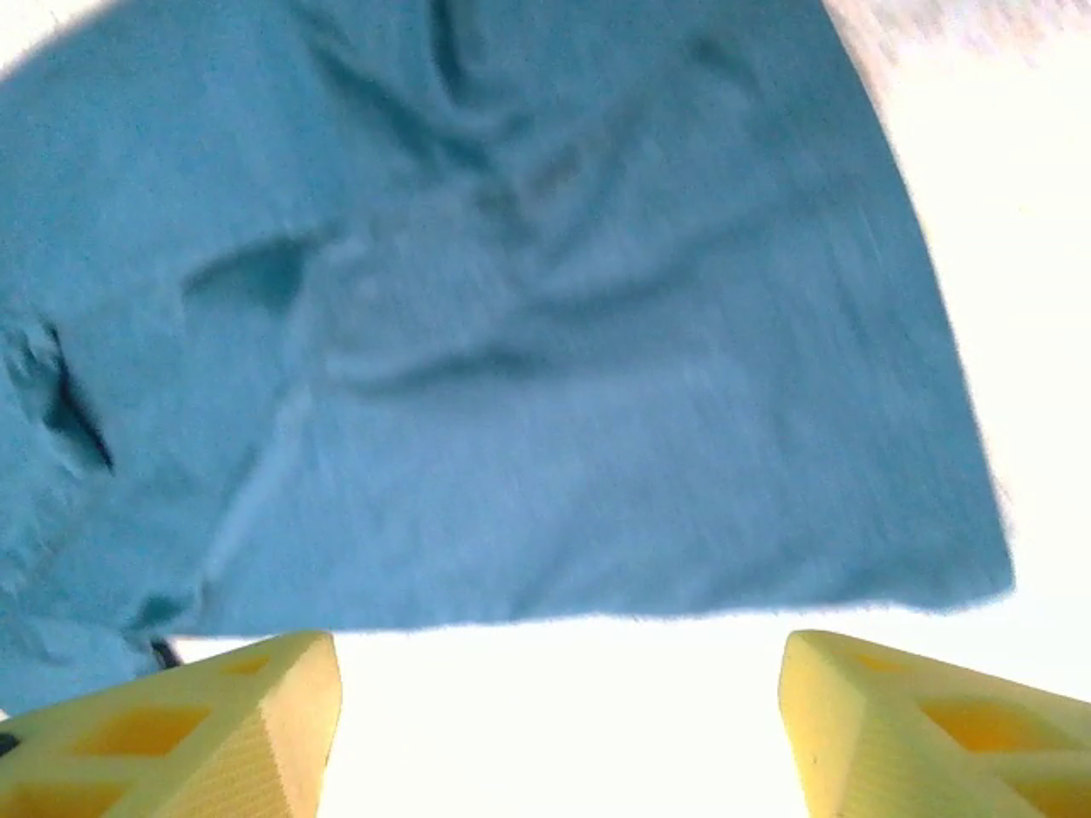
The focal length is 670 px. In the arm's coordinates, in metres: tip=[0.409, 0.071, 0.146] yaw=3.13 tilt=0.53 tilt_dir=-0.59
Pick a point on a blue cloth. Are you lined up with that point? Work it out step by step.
Blue cloth: pixel (421, 314)
Going straight down, the gripper lands at: (741, 456)
Offset right in the picture ~ -0.121 m
Offset up in the picture ~ 0.044 m
Picture right, in the arm's axes = (cos(yaw), sin(yaw)) = (cos(3.13), sin(3.13)) = (-1.000, 0.012)
Picture up, in the arm's axes = (-sin(yaw), cos(yaw)) = (-0.012, -1.000)
Move = offset right * picture right + offset up * picture up = -0.121 * (-1.000, 0.012) + 0.044 * (-0.012, -1.000) = (0.120, -0.045) m
Goal = tip + move = (0.409, 0.071) + (0.120, -0.045) = (0.529, 0.026) m
Distance to move = sqrt(0.120**2 + (-0.045)**2) = 0.128 m
Lined up (within 0.02 m)? 0.128 >= 0.02, so no
